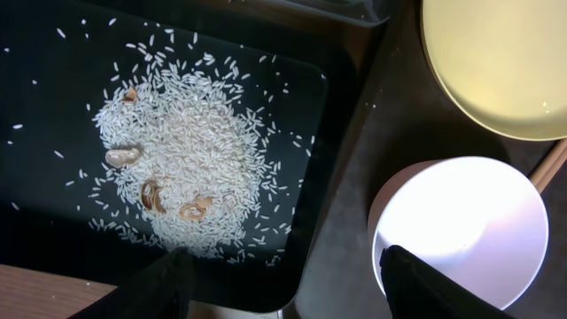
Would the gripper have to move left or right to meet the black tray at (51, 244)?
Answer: It's left for the black tray at (51, 244).
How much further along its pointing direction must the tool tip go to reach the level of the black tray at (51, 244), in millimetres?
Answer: It's 89mm.
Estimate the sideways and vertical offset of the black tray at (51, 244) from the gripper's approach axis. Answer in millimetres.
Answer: Move 171mm to the left and 75mm down.
